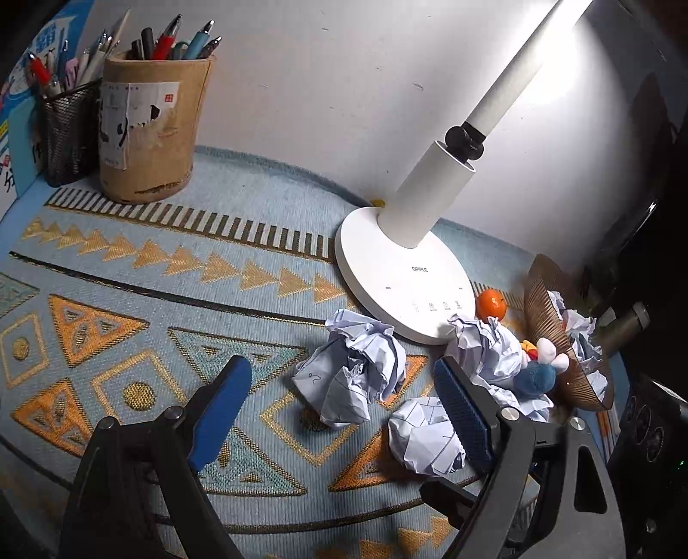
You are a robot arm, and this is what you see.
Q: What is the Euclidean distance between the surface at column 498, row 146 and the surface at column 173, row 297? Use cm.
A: ~35.8 cm
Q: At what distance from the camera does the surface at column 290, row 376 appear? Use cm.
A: ~14.8 cm
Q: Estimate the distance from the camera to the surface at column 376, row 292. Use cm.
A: ~19.7 cm
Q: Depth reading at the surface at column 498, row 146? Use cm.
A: ~24.4 cm
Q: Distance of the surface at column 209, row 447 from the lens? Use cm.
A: ~6.5 cm
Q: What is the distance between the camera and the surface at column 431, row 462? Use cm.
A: ~11.4 cm
